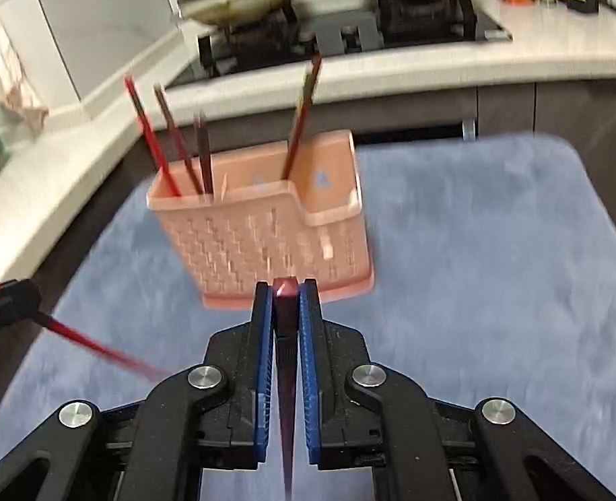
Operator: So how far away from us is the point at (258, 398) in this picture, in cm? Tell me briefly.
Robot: Measured from the camera, the point at (258, 398) is 8.0 centimetres away.
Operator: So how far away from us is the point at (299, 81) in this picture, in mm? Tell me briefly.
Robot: Looking through the camera, the point at (299, 81) is about 701 millimetres away.
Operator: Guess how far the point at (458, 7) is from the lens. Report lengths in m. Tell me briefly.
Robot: The depth of the point at (458, 7) is 0.812 metres.
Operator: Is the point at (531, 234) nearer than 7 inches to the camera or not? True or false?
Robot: False
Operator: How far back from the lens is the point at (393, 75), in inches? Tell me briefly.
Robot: The distance between the lens and the point at (393, 75) is 26.1 inches.
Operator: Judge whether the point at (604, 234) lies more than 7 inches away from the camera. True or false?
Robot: True
